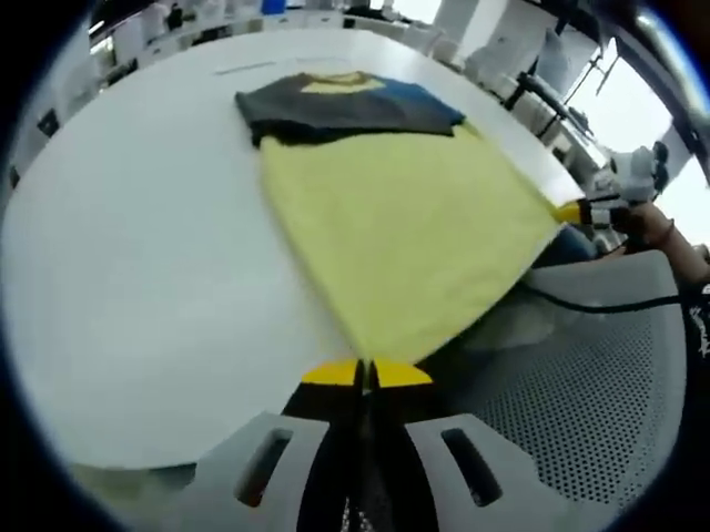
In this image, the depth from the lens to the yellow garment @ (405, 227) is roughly 18.4 cm.
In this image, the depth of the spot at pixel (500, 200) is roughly 24.2 cm.
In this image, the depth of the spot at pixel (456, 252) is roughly 18.3 cm.
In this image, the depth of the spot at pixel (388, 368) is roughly 10.0 cm.
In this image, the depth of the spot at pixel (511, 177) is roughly 28.6 cm.
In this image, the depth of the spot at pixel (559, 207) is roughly 25.8 cm.
